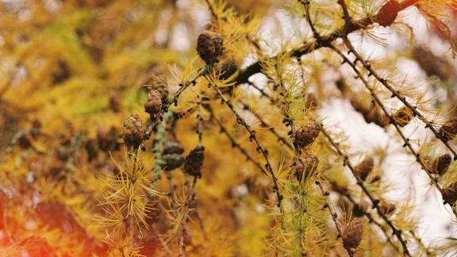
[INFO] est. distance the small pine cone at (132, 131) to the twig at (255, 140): 0.114 m
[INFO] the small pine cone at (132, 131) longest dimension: 0.027 m
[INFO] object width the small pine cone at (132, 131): 0.017 m
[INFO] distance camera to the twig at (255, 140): 0.341 m
